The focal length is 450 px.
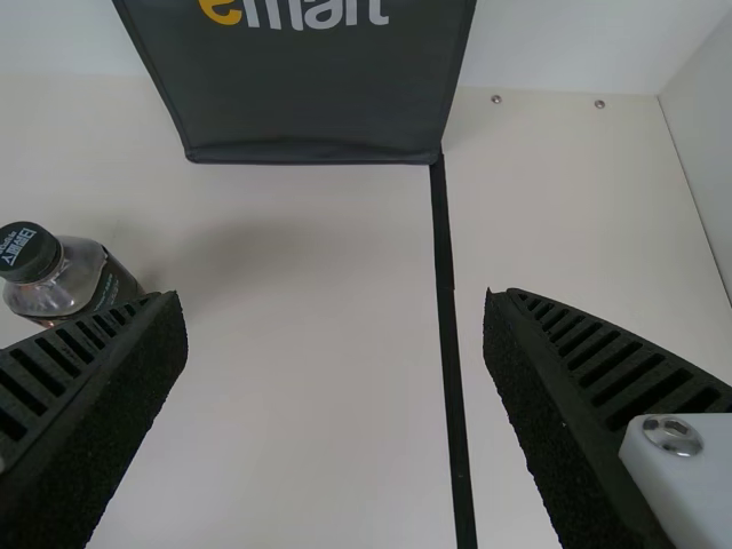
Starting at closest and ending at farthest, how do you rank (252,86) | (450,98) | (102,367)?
(102,367) < (252,86) < (450,98)

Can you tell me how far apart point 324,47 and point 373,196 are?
0.176 metres

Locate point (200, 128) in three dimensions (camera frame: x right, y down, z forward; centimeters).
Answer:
(-17.9, -15.7, 48.2)

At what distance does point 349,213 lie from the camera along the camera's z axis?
1.653 feet

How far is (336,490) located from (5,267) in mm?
299

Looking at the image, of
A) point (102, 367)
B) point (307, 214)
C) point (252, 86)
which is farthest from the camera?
point (307, 214)

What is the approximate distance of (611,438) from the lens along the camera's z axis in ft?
0.219

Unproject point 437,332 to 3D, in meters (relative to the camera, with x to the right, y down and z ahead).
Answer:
(0.071, 0.058, 0.450)

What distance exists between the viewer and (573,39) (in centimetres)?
53.3

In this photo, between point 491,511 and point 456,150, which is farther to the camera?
point 456,150

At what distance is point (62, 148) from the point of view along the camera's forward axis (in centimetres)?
52.4

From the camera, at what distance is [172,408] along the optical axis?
0.406 metres

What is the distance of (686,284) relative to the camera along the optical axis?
1.602ft

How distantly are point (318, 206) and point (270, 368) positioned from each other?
0.615 ft

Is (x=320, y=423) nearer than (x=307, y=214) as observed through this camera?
Yes

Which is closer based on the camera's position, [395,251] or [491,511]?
[491,511]

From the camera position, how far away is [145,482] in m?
0.380

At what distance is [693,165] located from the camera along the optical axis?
0.541 m

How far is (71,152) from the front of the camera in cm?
52.1

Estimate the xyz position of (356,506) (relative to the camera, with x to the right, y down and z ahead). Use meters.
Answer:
(-0.009, 0.198, 0.380)

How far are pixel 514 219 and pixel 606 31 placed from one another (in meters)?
0.251

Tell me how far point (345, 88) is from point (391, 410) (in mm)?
305

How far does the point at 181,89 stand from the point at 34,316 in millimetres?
244
